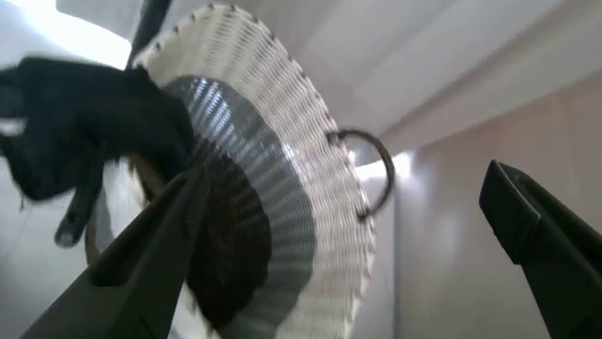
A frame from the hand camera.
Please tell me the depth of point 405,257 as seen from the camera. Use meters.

1.16 m

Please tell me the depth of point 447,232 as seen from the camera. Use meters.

1.06 m

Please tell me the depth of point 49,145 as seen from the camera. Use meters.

0.33 m

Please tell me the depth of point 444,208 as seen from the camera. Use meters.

1.10 m

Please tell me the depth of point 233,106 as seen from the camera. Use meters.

0.67 m

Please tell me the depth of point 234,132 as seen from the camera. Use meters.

0.71 m

